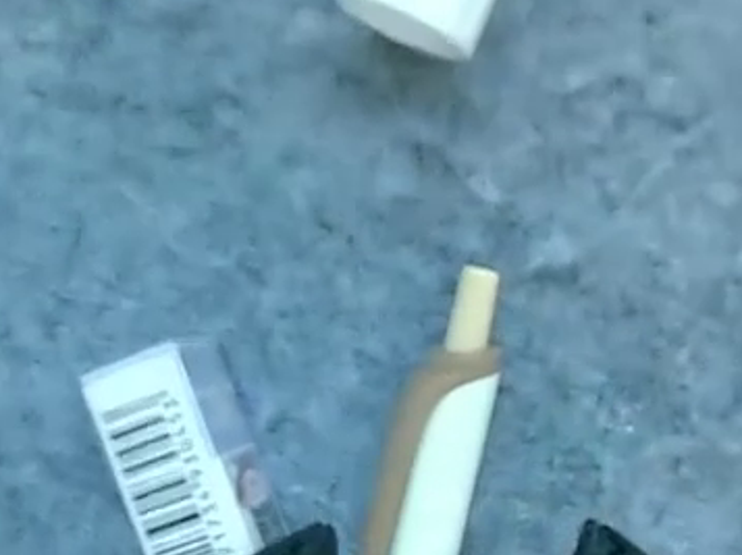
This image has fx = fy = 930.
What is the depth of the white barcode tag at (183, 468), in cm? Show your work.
Physical size ~ 2.0 cm
Edges: (121, 493), (253, 442)
Apparent size = sqrt((253 - 121)**2 + (493 - 442)**2) = 142 px
Depth = focal length * physical size / apparent size = 930 * 2.0 / 142 = 13.1 cm
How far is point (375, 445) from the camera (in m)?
0.139
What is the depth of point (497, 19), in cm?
13.1
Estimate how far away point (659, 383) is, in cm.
13.0
